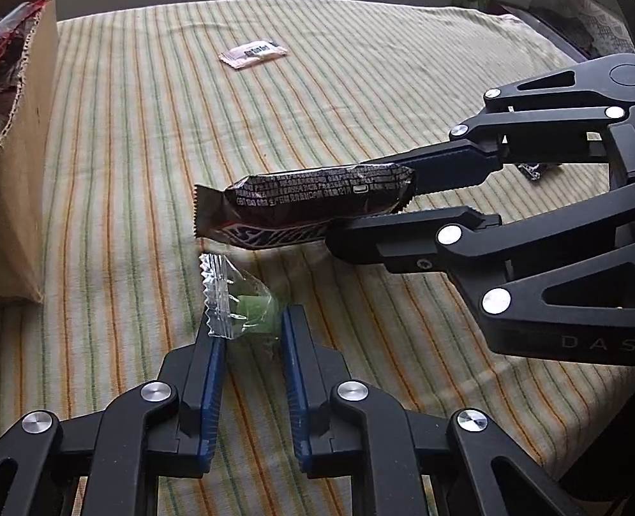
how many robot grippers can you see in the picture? there are two grippers.
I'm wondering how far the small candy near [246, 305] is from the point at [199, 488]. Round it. 2 in
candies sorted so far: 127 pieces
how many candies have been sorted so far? 127 pieces have been sorted so far.
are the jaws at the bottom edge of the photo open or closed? they're open, with a gap between them.
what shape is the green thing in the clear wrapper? it's a small blocky, roughly square piece.
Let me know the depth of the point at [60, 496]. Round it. 2 in
